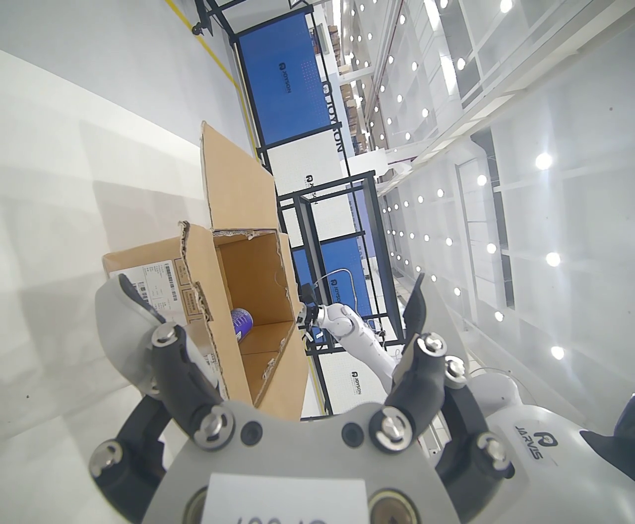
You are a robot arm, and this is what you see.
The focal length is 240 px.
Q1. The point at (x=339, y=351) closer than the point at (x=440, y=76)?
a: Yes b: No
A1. a

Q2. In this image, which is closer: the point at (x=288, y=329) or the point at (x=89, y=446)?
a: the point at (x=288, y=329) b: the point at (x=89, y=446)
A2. b

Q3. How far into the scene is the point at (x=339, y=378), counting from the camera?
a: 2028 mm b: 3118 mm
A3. b

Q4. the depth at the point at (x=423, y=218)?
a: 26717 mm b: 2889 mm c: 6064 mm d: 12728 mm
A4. c

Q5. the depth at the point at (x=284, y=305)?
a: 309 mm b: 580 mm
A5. b

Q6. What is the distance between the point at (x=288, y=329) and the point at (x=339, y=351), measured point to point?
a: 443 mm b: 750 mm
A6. b

